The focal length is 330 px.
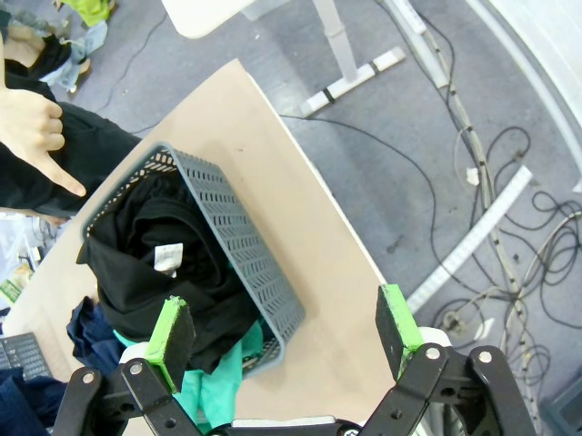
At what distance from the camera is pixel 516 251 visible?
1098mm

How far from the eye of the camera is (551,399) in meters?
1.024

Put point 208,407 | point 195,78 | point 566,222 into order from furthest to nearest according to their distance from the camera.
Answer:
1. point 195,78
2. point 566,222
3. point 208,407

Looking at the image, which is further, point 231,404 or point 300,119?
point 300,119

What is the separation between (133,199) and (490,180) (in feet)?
4.082

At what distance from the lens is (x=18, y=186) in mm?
562

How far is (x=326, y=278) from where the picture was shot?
1.478ft

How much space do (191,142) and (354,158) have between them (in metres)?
0.899

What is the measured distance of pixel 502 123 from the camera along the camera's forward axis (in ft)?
3.612

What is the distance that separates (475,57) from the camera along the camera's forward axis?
3.661 ft

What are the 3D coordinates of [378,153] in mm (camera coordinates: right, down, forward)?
(348, -289, 1264)

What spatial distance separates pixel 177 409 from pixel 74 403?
0.034m

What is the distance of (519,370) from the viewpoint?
1085 mm

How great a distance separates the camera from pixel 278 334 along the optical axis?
1.108ft

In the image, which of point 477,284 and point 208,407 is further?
point 477,284

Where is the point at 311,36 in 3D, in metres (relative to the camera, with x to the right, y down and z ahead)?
(0.092, -0.855, 1.327)

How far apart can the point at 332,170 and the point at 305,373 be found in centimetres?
97.8

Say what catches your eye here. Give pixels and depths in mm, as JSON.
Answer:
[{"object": "bottoms", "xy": [213, 395], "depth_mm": 342}]
